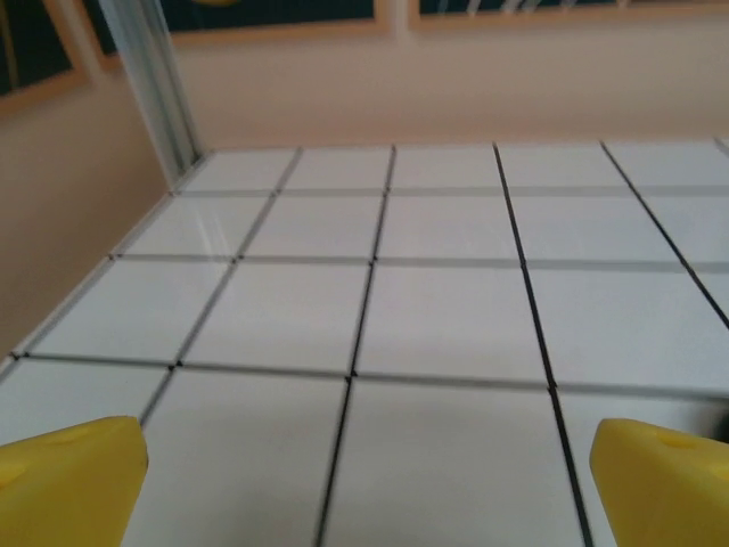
* **point (324, 72) z distance from camera:** 47 cm
* **point (284, 481) z distance from camera:** 19 cm
* **point (554, 54) z distance from camera:** 43 cm
* **point (242, 34) z distance from camera:** 46 cm
* **point (357, 55) z distance from camera:** 45 cm
